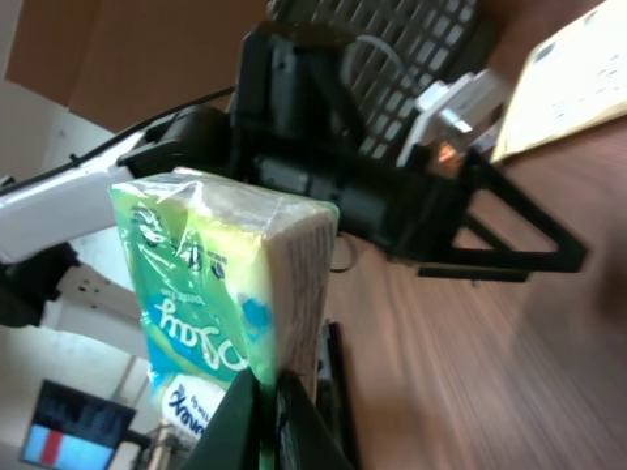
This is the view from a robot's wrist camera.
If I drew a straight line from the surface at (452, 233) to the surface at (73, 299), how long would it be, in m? 0.36 metres
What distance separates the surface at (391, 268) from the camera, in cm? 58 centimetres
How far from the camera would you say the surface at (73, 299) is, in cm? 40 centimetres
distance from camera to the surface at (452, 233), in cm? 23 centimetres
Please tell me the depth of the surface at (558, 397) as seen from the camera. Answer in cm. 30 centimetres
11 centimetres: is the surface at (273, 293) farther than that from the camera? No
